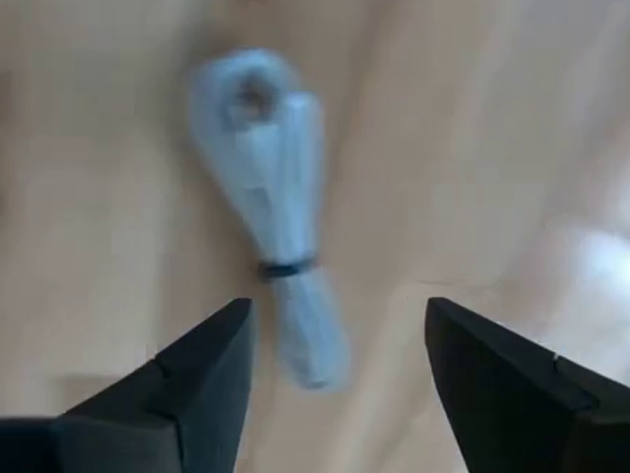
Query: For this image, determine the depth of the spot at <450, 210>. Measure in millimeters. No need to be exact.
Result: 172 millimetres
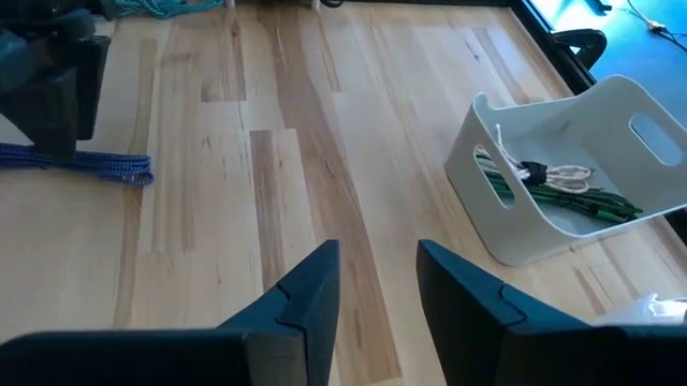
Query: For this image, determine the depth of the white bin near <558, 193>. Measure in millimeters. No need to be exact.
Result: 329 millimetres
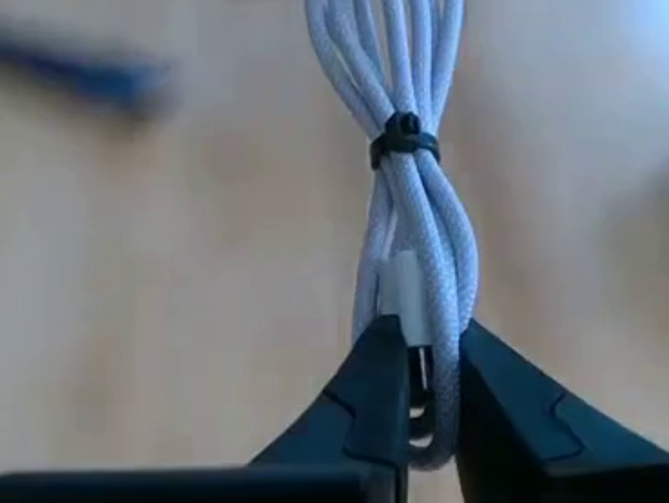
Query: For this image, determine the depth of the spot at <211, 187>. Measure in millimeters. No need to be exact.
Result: 237 millimetres
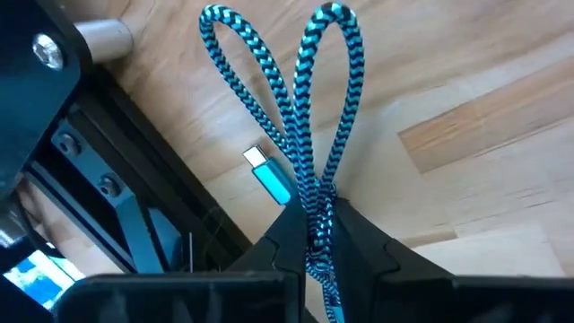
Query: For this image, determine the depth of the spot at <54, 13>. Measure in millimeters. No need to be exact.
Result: 72 millimetres
